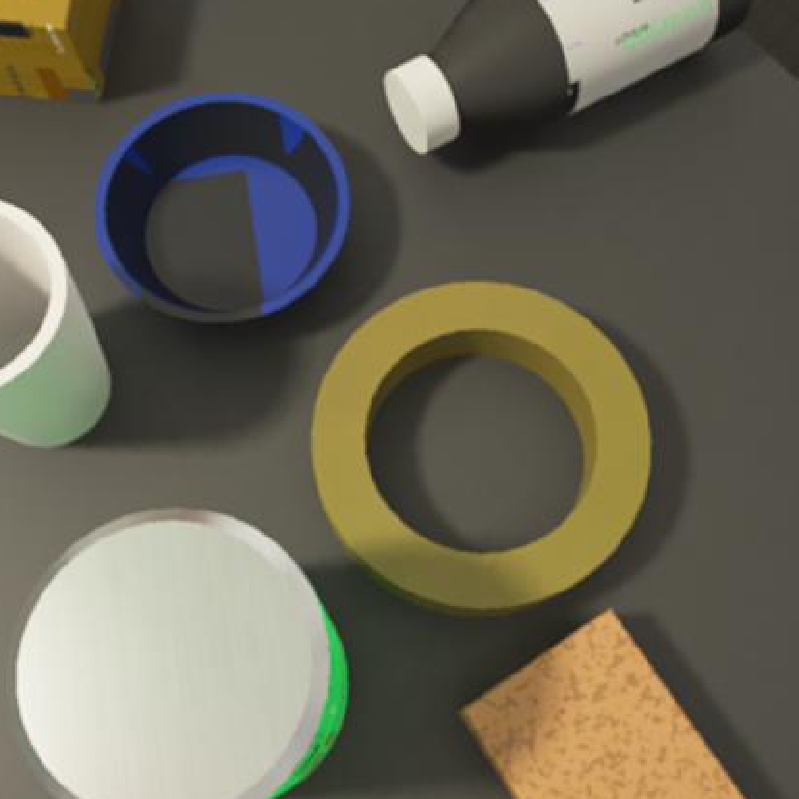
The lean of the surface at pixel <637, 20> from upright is 46°.
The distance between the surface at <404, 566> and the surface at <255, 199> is 5.9 in.
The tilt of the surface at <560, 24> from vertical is 69°.
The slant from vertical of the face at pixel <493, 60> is 56°.
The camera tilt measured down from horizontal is 72°.
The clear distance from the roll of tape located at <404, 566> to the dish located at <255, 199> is 0.9 in.
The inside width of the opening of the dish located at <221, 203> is 3.2 in.
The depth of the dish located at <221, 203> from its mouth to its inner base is 0.8 in.
